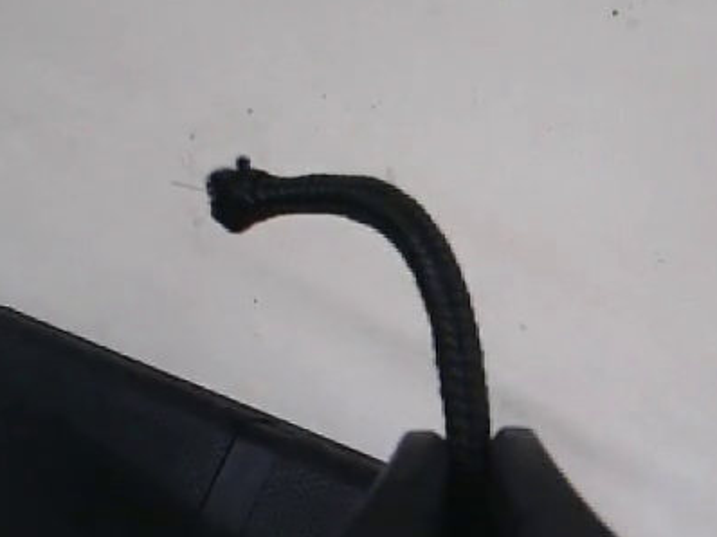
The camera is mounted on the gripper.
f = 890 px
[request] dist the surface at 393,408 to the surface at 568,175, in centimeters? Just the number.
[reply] 9.8
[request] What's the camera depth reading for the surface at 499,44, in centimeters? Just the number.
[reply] 32.1
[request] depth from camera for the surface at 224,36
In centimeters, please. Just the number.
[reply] 34.8
